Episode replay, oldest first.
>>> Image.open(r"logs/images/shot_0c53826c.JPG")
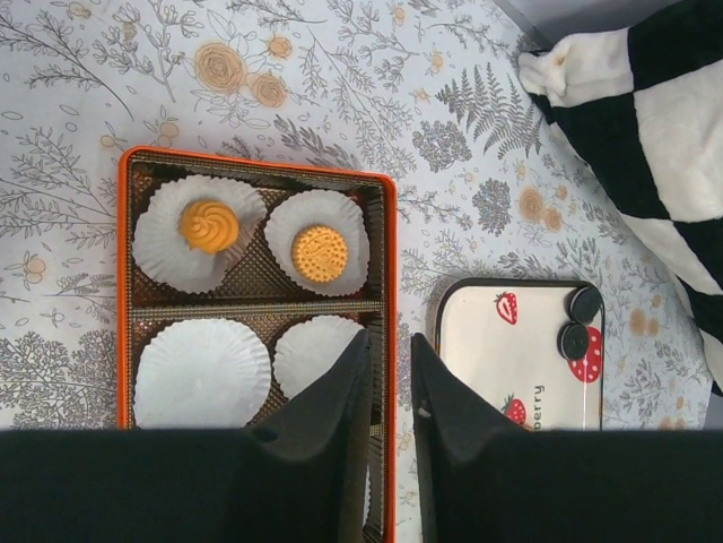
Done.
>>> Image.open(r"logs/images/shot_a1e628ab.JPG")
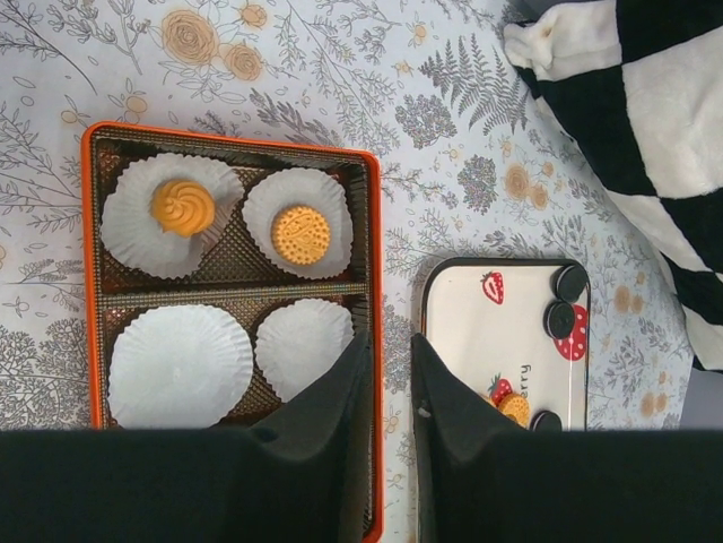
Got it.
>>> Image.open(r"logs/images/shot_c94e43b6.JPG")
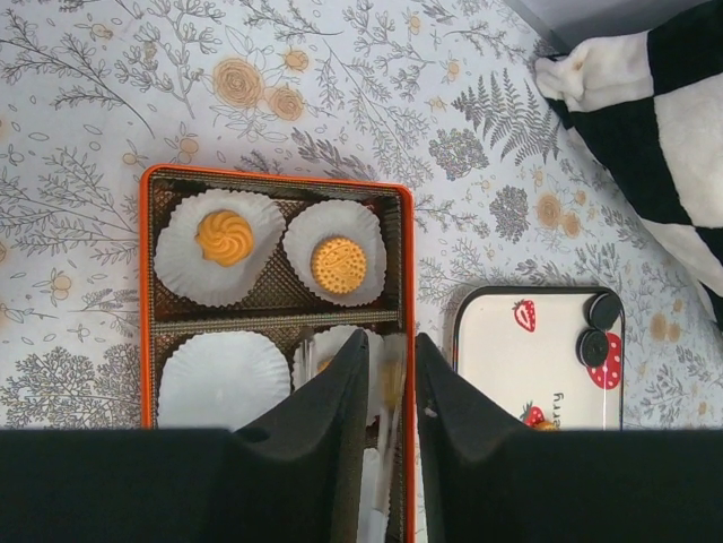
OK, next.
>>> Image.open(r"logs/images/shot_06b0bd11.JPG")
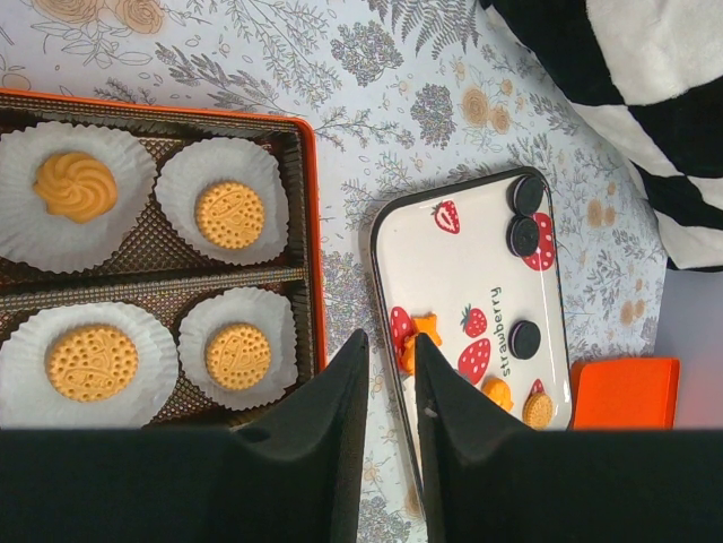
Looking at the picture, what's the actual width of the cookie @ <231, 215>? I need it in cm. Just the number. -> 4.7
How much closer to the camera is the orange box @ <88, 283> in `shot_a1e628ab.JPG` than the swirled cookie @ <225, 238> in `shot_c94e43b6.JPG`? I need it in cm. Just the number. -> 8.2
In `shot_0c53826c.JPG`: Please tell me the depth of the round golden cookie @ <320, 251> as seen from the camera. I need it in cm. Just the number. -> 40.9
